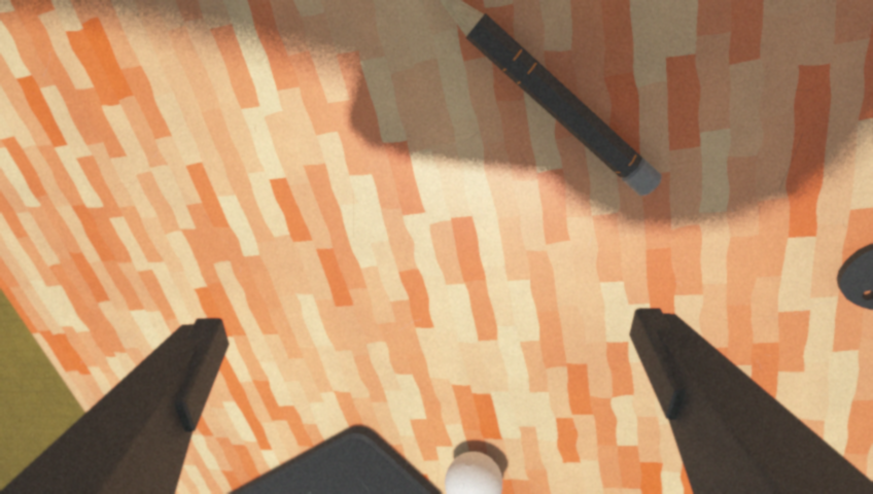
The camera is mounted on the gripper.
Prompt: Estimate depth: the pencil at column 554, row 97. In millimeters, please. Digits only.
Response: 187

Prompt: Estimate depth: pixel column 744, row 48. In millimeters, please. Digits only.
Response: 175

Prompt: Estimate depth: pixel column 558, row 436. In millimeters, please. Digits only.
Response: 276

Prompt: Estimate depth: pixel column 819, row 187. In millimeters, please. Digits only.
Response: 191

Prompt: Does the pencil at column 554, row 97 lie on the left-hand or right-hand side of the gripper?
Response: right

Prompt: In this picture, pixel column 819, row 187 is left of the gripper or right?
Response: right

